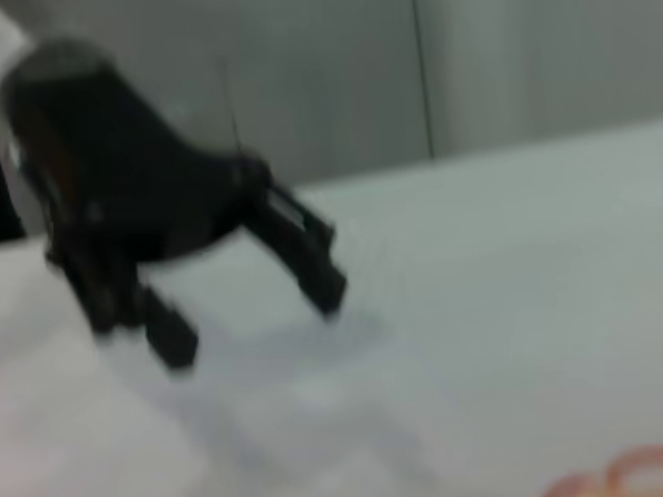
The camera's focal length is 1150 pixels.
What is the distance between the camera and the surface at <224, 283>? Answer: 27.3 in
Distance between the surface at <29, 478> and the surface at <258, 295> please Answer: 7.4 in
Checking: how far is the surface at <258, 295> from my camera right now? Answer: 26.6 in
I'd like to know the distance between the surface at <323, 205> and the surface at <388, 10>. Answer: 54.4 in
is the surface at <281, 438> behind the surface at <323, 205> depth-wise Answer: no
